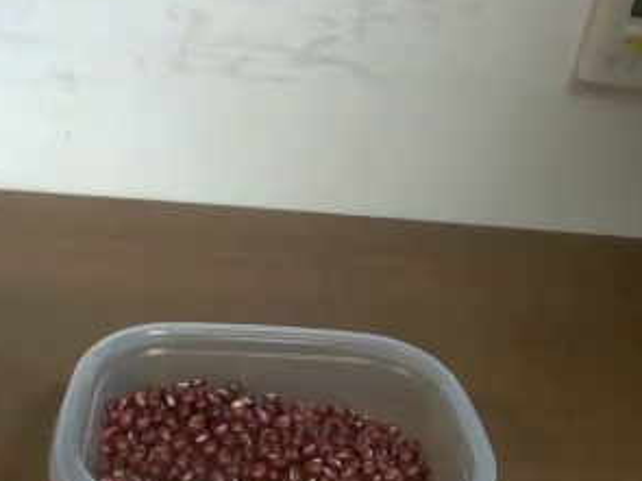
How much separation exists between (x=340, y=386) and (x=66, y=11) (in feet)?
1.254

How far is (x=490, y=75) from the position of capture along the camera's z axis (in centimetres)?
60.4

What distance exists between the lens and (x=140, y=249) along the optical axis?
0.529 metres

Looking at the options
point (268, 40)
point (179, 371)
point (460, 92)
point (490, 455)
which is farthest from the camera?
point (460, 92)

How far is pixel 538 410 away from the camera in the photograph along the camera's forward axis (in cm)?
41.7

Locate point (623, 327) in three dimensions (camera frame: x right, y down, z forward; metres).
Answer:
(0.223, 0.065, 0.527)

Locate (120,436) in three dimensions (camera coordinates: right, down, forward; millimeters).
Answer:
(-81, 79, 278)

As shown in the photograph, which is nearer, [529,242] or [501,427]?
[501,427]

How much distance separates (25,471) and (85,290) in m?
0.167

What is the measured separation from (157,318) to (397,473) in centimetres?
21.7

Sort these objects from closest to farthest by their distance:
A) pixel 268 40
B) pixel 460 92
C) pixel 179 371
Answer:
1. pixel 179 371
2. pixel 268 40
3. pixel 460 92

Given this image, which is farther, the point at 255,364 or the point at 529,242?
the point at 529,242

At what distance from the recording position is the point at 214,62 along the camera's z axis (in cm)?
57.0

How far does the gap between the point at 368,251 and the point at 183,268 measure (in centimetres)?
15.6

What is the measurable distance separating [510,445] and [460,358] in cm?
8.3

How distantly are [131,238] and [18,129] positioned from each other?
136 millimetres

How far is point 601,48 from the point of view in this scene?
1.978 ft

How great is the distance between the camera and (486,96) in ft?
2.008

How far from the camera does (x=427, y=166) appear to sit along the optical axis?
632 mm

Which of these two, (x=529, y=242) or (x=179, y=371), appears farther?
(x=529, y=242)

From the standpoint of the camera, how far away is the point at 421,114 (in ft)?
2.003

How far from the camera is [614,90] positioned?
2.049 feet

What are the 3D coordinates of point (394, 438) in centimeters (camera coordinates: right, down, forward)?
(3.2, 8.6, 30.4)
